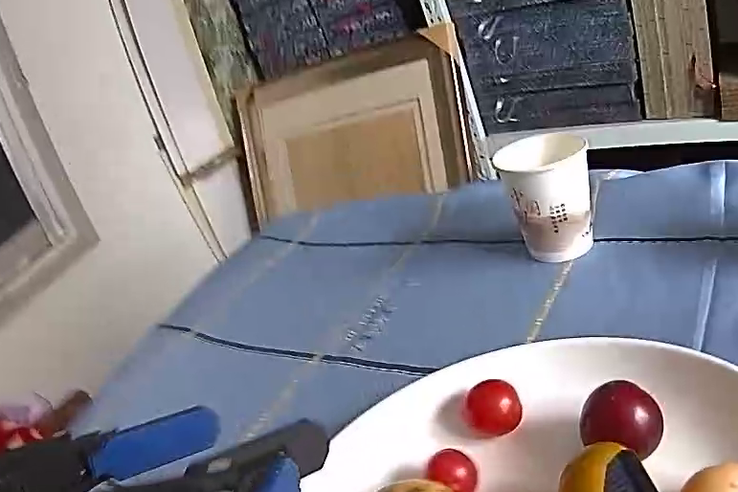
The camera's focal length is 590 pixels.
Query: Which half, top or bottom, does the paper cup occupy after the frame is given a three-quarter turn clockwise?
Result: top
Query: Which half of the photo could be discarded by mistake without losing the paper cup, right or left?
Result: left
